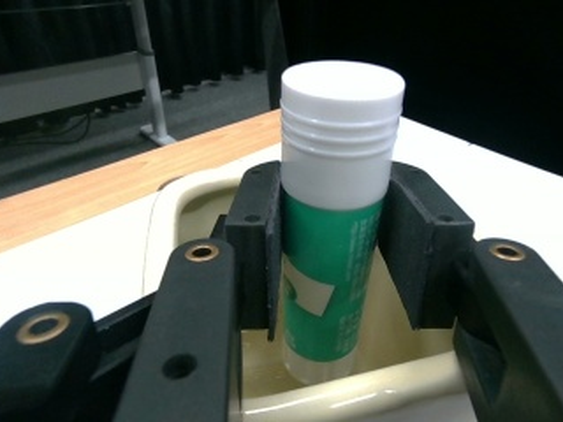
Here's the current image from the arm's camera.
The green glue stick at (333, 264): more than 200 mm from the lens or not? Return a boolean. False
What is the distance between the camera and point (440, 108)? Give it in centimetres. Around 93.3 cm.
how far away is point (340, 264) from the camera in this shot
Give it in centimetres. Depth: 9.1 cm.
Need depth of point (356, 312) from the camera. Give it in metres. The depth is 0.101 m.
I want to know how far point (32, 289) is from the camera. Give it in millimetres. It's about 224 mm away.
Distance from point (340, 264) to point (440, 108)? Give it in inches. 38.0 in
